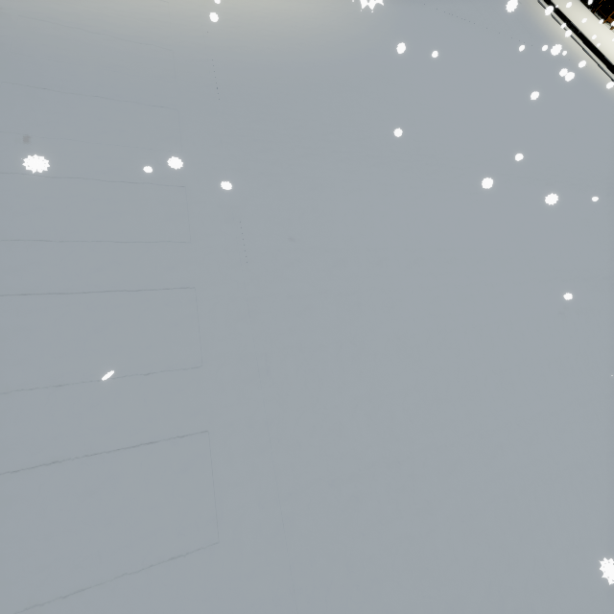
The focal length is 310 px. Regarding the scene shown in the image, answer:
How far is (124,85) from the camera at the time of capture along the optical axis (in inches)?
162

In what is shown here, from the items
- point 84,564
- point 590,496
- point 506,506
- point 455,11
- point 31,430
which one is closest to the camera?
point 84,564

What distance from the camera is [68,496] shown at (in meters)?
2.21

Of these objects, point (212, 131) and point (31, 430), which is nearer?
point (31, 430)

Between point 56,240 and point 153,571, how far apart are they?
2.97 m

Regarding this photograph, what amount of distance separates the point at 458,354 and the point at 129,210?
13.9 ft

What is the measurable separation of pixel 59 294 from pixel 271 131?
11.8 ft

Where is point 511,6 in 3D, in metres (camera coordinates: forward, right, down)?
(3.30, 2.20, -3.24)

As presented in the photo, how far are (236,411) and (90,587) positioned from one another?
4.72ft

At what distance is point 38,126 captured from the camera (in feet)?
11.3

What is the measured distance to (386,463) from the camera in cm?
304

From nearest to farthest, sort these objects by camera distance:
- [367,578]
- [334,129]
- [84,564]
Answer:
[84,564] → [367,578] → [334,129]

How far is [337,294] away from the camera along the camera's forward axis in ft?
12.3

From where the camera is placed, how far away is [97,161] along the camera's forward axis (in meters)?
3.50

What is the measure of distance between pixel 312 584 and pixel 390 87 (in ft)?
26.9

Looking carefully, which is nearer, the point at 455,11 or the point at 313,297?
the point at 313,297

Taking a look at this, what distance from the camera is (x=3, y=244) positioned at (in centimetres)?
280

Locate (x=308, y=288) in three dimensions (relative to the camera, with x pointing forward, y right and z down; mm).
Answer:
(3662, 17, -223)

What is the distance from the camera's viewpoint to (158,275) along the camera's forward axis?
3137 millimetres

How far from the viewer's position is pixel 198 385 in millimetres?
2812

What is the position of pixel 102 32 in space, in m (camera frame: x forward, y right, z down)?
(4.45, -2.97, -3.98)

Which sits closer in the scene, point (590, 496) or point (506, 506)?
point (506, 506)

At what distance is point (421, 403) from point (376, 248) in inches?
82.3
